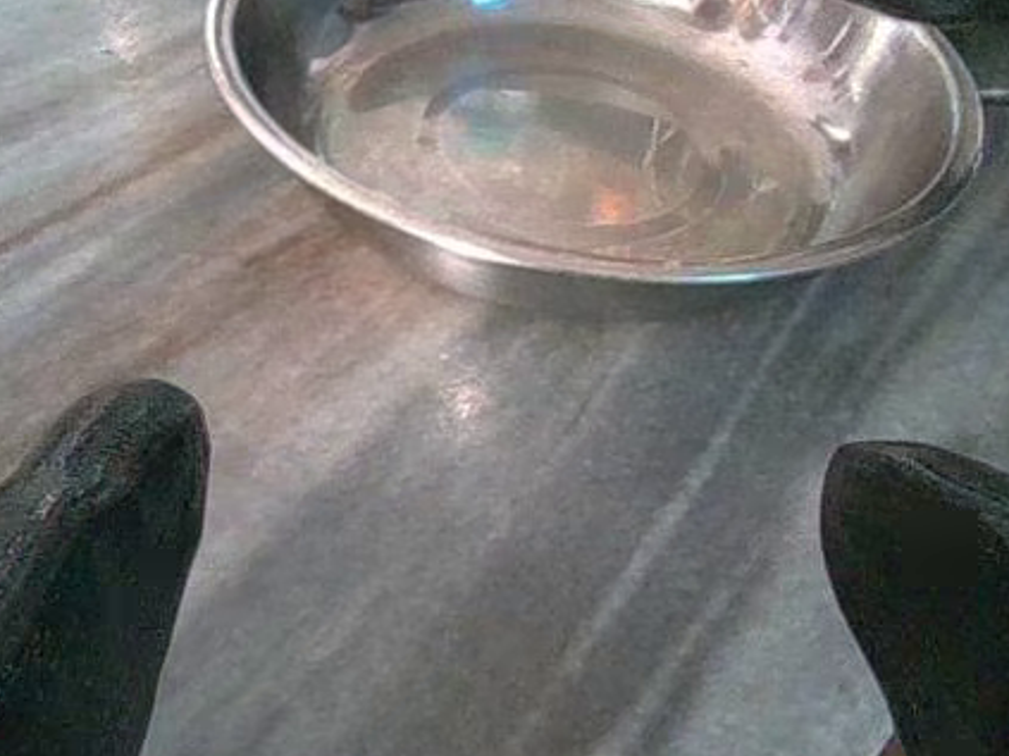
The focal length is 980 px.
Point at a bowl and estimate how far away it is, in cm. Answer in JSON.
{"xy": [599, 84], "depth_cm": 22.4}
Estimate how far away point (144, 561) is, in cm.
8.2
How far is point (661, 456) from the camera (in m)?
0.155
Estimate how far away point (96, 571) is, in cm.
7.2
